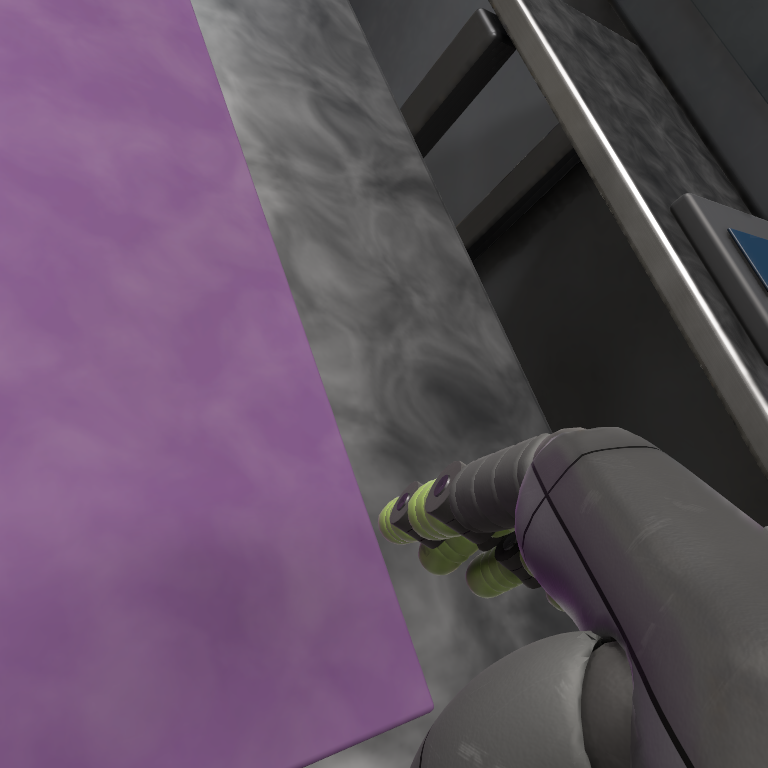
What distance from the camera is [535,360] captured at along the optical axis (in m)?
1.38

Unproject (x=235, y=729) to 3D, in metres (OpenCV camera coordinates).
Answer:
(-0.056, 0.130, 0.267)

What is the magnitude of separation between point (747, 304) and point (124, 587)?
697 mm

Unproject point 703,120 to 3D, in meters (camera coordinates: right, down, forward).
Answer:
(0.478, -0.394, 1.061)

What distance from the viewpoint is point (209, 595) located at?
28.7 cm

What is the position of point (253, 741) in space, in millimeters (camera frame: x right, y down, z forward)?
(-49, 135, 268)

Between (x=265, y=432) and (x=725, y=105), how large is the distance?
98.6 cm

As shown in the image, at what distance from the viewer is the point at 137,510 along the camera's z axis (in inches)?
11.35

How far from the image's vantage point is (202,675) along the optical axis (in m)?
0.27

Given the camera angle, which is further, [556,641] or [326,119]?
[326,119]

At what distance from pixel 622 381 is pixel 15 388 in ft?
3.65

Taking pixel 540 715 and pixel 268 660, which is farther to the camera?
pixel 268 660

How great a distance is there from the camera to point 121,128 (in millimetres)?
396

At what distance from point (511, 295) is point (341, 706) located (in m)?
1.20

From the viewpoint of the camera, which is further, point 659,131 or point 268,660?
point 659,131

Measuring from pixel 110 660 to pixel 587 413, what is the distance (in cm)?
114.3

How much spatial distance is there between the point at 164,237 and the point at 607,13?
3.860 feet

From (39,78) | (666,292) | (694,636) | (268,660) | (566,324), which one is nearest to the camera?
(694,636)

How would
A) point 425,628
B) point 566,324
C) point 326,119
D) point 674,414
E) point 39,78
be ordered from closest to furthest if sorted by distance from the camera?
point 425,628 → point 39,78 → point 326,119 → point 674,414 → point 566,324

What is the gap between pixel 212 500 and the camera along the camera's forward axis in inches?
12.21

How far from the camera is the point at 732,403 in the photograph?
71.1 centimetres

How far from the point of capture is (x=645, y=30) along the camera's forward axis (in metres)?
1.13

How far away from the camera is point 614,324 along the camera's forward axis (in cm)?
125.2
